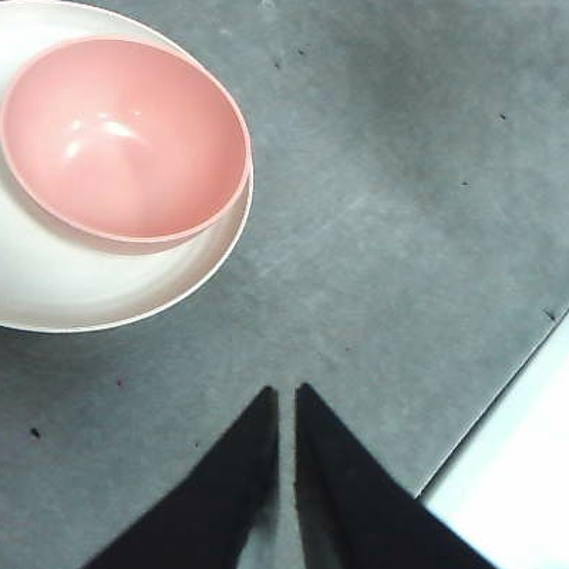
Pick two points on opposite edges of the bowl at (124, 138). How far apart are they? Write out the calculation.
Physical size ≈ 12.1 cm
Edge pixels: (3, 105), (248, 176)
Size in pixels = √((248 − 3)² + (176 − 105)²) = 255 px
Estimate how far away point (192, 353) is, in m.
0.342
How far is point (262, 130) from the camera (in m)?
0.416
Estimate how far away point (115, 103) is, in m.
0.353
